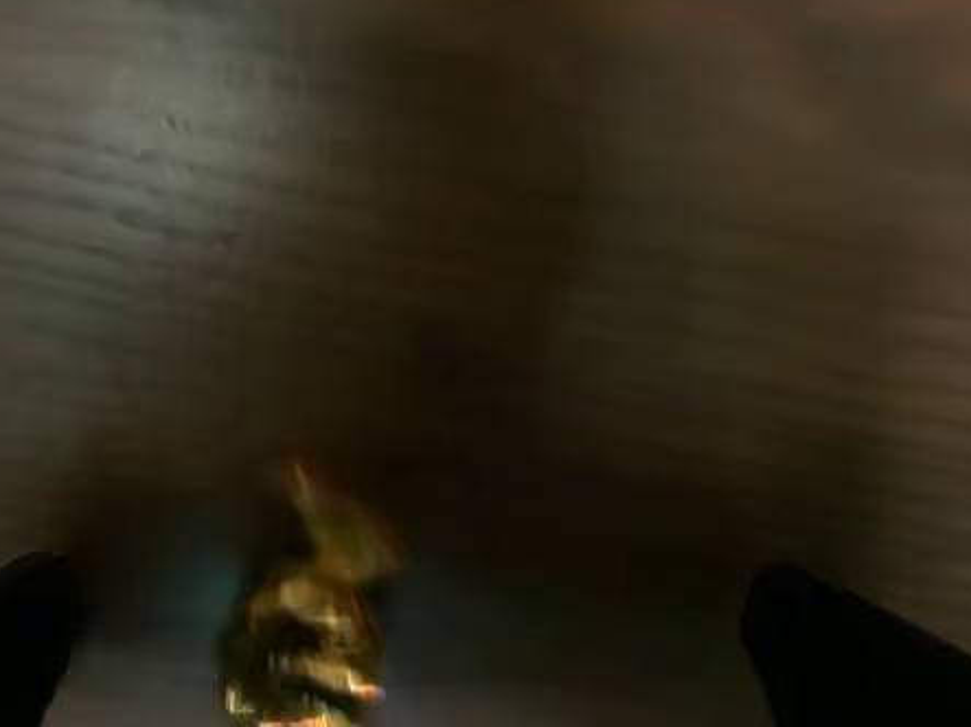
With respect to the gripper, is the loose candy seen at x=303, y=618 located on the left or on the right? left
